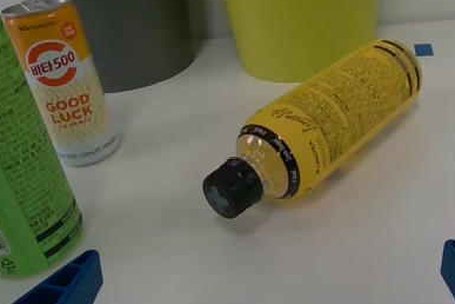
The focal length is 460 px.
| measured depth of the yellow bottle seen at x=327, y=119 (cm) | 29.8 |
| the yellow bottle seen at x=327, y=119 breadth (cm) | 6.2 |
